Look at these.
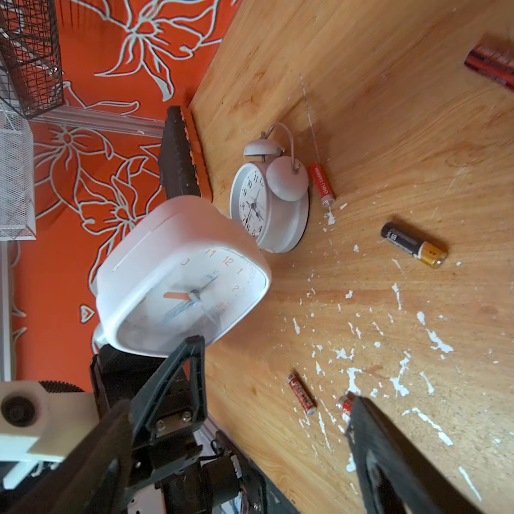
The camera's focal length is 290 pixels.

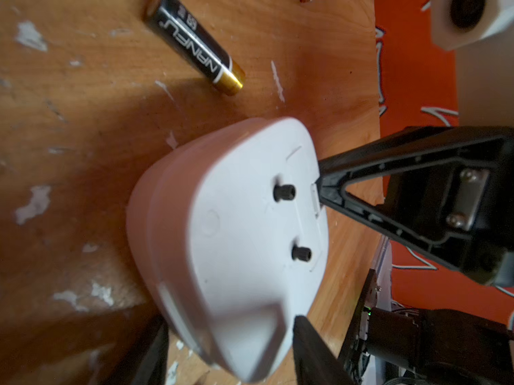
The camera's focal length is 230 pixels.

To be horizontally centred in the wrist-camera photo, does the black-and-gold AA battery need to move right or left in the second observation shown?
right
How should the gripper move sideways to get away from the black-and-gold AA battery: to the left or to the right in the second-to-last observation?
left
